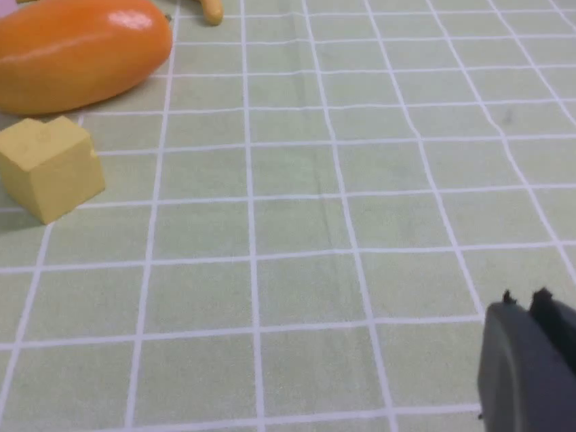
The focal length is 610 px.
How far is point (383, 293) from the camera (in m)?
0.268
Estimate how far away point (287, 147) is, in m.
0.339
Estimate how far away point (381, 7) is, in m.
0.460
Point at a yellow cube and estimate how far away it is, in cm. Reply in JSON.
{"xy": [46, 159], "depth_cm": 27.6}
